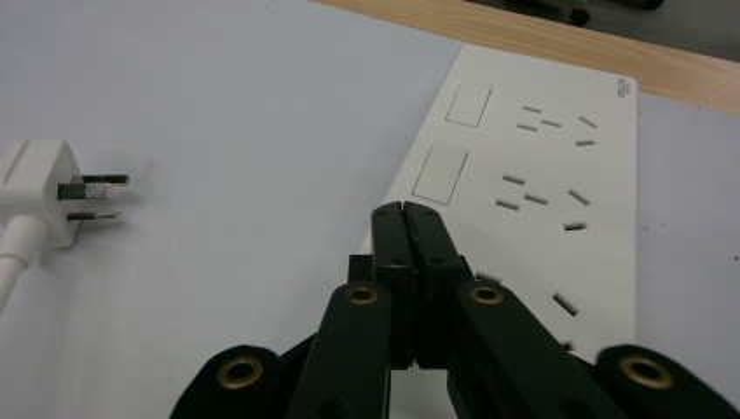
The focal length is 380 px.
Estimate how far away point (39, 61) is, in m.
0.244
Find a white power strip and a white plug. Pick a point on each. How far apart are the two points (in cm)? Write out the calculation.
White power strip: at (520, 164), depth ≈ 14.7 cm
White plug: at (47, 191), depth ≈ 13.8 cm
Difference across the image ≈ 17.7 cm
Depth difference = 14.7 − 13.8 = 0.9 cm
Straight-line distance = √(difference across the image² + depth difference²) = √(17.7² + 0.9²) = 17.7 cm
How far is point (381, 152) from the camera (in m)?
0.187
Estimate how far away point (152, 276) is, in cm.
14.9
